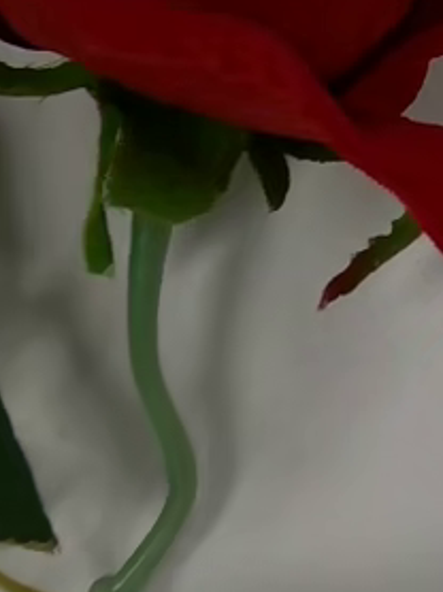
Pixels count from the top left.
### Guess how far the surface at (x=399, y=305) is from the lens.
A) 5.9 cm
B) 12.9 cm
B)

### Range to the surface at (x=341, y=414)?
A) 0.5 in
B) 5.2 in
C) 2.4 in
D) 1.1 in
B)

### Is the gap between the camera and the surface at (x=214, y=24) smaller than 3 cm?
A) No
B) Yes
A)

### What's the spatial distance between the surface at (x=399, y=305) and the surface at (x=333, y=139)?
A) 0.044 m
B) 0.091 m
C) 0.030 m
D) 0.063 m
D)

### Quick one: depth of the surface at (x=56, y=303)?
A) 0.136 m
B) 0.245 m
A)

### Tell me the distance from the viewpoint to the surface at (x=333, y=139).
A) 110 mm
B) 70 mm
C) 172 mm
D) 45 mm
B)

